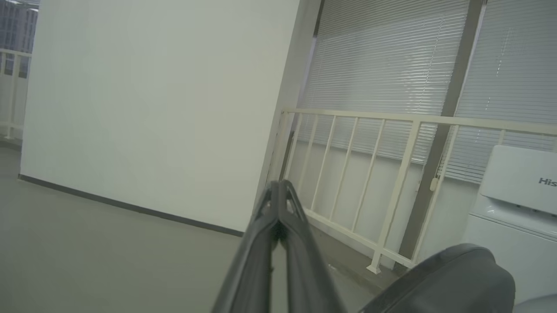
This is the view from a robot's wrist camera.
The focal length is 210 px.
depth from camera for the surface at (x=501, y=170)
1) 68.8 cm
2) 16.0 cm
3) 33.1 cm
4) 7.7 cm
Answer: 3)
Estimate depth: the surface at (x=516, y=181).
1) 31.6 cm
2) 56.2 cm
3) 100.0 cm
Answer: 1)
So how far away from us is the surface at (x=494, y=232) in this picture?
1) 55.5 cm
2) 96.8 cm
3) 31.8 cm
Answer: 3)
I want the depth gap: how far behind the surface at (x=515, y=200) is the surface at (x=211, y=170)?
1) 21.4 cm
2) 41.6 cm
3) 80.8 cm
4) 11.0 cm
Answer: 3)
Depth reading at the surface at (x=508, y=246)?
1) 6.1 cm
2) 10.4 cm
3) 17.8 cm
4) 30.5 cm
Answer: 4)
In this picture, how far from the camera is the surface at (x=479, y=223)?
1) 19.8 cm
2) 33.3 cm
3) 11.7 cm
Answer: 2)
